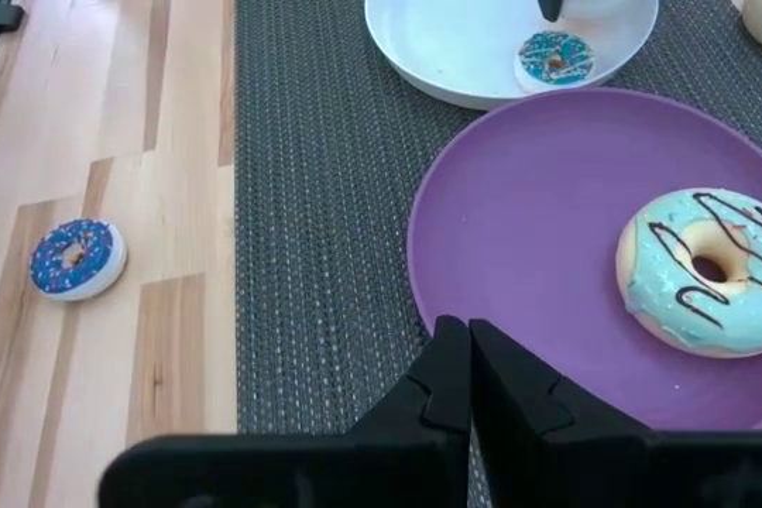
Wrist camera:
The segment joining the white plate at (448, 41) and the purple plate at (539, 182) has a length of 13.3 centimetres.
